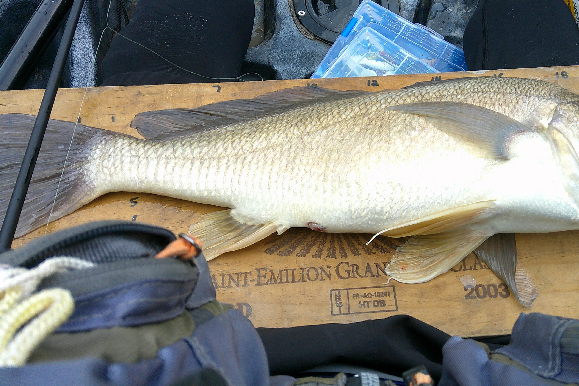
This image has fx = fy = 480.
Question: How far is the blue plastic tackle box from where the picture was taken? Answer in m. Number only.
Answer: 0.485

